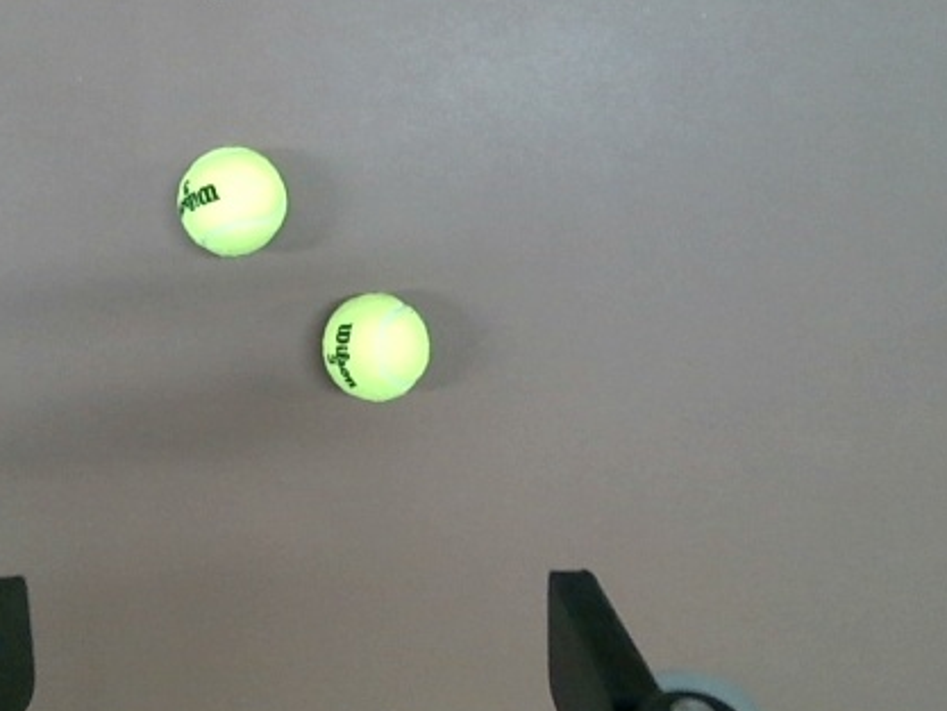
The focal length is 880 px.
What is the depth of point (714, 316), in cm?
59.1
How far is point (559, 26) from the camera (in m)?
0.569
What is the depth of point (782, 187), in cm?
57.8
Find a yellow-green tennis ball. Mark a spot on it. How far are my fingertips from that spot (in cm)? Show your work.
Where the fingertips would meet: at (289, 589), depth ≈ 16.4 cm
Yellow-green tennis ball: at (235, 196), depth ≈ 52.6 cm
Forward = object depth − fingertip depth = 52.6 − 16.4 = 36.2 cm
Right of the fingertips ≈ -5.6 cm
Down from the fingertips ≈ -10.3 cm
Distance = √(forward² + right² + down²) = √(36.2² + (-5.6)² + (-10.3)²) = 38.1 cm
